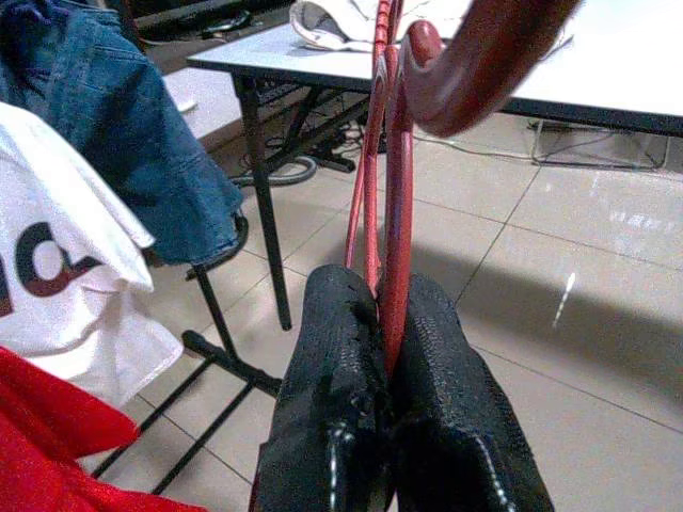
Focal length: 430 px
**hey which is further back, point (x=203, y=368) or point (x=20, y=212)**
Point (x=203, y=368)

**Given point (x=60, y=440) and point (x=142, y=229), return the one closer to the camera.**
Point (x=60, y=440)

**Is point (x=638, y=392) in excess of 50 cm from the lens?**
Yes

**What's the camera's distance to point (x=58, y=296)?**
56.0 cm

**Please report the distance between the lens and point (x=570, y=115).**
43.8 cm

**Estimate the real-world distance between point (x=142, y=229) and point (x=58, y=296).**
14.0 cm

